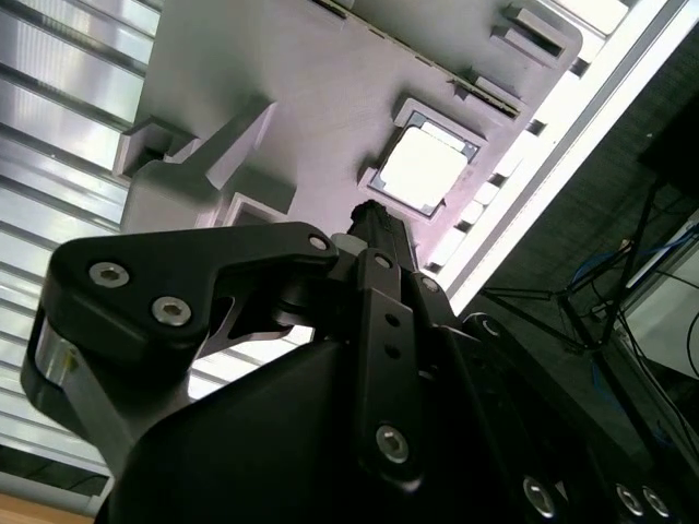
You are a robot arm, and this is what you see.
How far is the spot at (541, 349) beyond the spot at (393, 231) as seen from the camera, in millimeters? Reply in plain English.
Something like 1314mm.
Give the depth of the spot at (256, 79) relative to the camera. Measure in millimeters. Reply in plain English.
About 257mm from the camera.
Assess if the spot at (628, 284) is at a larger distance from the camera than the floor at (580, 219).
no
